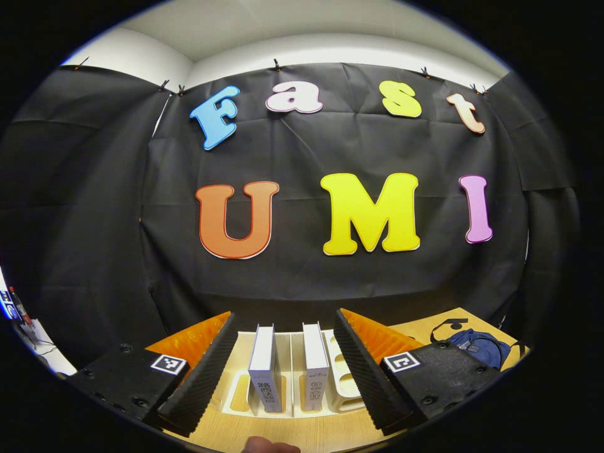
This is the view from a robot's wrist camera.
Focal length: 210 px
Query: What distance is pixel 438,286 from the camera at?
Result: The camera is 54.2 cm from pixel 438,286.
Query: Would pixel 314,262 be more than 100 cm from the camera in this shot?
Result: no
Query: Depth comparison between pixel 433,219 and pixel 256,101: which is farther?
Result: Pixel 256,101 is further away.
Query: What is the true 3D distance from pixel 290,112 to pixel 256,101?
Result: approx 16.7 cm
